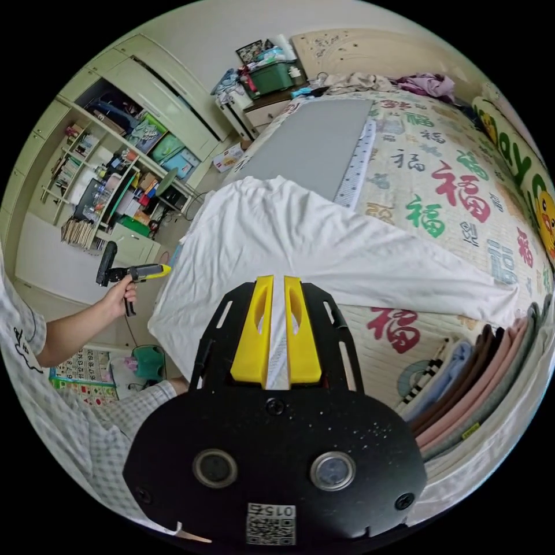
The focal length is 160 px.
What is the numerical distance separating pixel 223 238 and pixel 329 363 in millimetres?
557

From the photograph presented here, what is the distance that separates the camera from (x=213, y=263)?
1.744 feet

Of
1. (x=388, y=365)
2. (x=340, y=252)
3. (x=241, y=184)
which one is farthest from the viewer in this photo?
(x=241, y=184)

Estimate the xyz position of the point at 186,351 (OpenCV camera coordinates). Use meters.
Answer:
(-0.303, 0.226, 0.462)

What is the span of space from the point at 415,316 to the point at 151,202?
10.429 feet

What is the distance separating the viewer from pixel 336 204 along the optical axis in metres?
0.403

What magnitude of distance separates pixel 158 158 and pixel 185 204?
850mm

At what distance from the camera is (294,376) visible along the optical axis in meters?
0.060

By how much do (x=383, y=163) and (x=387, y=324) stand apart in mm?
509

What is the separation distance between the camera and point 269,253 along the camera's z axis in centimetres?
44.4

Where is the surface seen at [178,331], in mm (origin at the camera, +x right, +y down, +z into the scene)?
(-352, 173, 502)

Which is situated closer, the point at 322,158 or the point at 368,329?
the point at 368,329

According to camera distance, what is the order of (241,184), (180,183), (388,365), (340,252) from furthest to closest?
(180,183)
(241,184)
(340,252)
(388,365)

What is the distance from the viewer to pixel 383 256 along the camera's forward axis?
0.333 metres

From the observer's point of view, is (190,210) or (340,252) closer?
(340,252)

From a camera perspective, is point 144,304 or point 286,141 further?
point 144,304

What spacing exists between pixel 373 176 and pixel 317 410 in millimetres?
585

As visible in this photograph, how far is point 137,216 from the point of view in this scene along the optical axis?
5.936ft

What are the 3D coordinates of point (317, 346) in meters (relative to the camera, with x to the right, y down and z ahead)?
(0.018, 0.030, 0.071)

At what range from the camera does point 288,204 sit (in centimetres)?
46.8

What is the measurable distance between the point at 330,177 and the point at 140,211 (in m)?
2.788

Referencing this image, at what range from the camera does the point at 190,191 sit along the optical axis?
1966 millimetres

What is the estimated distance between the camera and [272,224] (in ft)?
1.541
